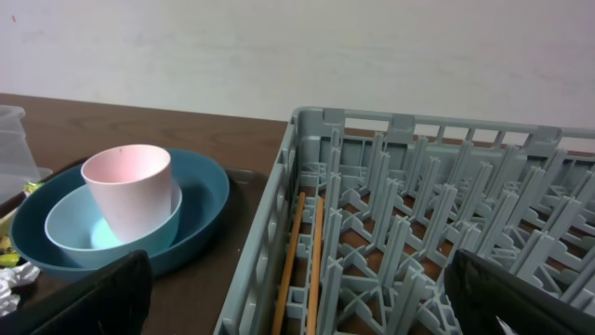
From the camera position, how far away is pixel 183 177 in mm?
402

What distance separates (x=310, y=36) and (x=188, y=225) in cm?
38.6

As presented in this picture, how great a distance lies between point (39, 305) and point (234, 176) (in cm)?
37.1

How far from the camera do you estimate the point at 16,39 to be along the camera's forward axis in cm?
63.2

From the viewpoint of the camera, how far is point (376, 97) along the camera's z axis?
1.866 feet

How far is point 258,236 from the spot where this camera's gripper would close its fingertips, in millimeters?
110

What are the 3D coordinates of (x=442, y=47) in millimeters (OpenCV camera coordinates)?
(253, -202, 511)

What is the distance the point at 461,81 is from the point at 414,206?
0.989 feet

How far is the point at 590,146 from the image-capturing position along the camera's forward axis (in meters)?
0.552

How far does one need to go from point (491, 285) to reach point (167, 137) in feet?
1.806

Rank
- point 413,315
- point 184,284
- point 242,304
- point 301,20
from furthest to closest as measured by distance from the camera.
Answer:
point 301,20 > point 184,284 > point 413,315 > point 242,304

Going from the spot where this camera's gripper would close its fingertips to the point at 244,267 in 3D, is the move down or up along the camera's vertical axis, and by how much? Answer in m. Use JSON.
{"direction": "down", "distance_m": 0.025}

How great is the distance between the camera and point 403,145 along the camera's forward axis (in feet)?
1.389

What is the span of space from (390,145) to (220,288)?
28.9cm

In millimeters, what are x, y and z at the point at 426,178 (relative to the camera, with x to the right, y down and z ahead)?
(149, 13, 342)

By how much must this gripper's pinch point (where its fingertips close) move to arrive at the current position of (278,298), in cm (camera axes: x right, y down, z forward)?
(-1.4, 7.6, 15.9)

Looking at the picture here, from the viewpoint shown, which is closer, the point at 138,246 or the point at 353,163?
the point at 138,246

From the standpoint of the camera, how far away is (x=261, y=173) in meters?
0.433

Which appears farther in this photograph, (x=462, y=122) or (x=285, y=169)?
(x=462, y=122)

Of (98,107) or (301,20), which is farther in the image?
(98,107)

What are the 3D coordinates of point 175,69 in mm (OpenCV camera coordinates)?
(-241, -196, 607)

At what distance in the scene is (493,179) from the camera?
1.295 ft

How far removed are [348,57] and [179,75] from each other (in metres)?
0.337

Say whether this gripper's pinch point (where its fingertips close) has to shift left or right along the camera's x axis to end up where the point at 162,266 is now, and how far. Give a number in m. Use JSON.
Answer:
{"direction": "left", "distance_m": 0.114}

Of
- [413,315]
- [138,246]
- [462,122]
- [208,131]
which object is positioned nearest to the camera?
[413,315]

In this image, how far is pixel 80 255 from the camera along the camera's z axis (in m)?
0.248

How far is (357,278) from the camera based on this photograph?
268 millimetres
